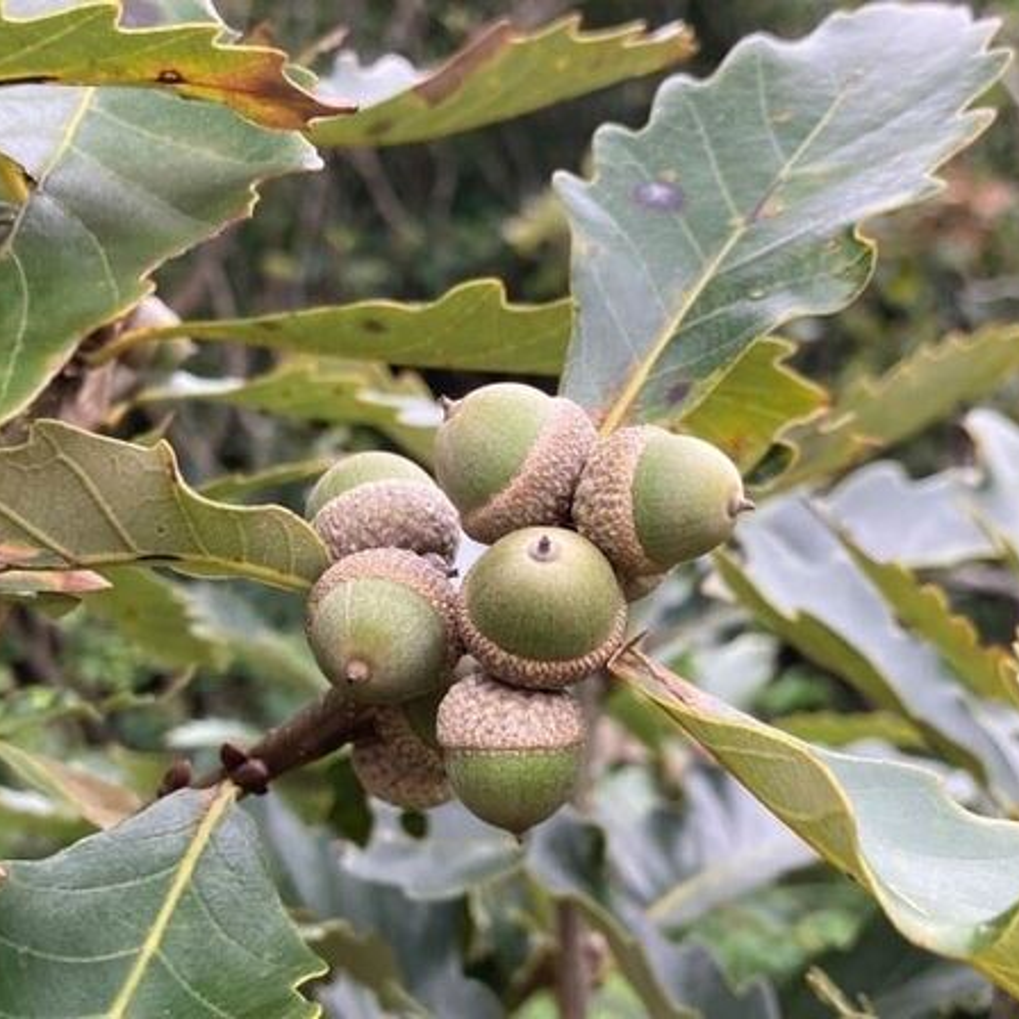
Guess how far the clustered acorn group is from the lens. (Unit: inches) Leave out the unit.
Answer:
9.6
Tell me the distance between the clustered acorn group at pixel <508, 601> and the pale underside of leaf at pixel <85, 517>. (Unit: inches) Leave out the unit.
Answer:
1.7
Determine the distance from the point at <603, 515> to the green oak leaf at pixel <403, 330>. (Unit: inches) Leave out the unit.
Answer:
2.2
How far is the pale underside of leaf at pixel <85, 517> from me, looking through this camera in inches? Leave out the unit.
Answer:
9.9
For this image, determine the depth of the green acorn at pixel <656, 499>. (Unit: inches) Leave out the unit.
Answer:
9.8
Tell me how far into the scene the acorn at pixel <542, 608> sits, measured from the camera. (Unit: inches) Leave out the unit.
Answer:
9.5
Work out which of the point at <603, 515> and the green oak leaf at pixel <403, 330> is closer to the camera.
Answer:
point at <603, 515>
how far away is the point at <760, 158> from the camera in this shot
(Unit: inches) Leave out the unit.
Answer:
12.1
